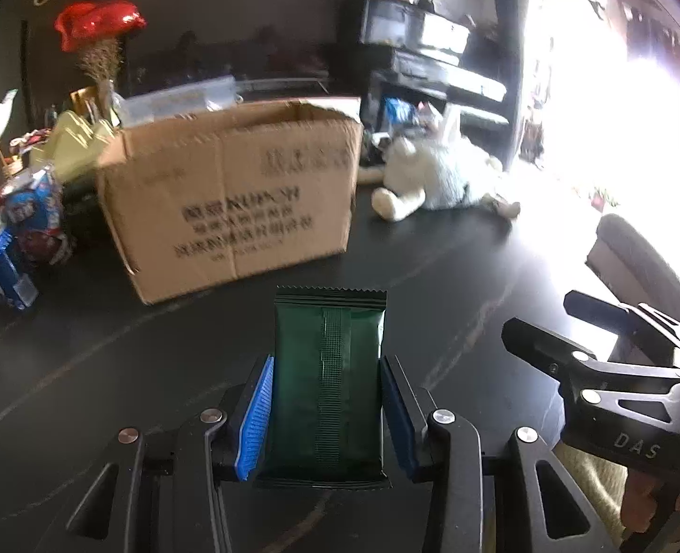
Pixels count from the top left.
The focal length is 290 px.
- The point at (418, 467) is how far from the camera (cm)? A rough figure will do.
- About 6 centimeters.
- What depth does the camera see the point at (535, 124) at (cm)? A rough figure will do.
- About 248 centimeters.
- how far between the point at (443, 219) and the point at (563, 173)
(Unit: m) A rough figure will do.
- About 3.46 meters.
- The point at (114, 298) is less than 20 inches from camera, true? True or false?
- True.
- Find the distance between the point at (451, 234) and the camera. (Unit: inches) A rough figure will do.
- About 16 inches.
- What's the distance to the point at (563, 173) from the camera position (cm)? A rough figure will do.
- About 252 centimeters.
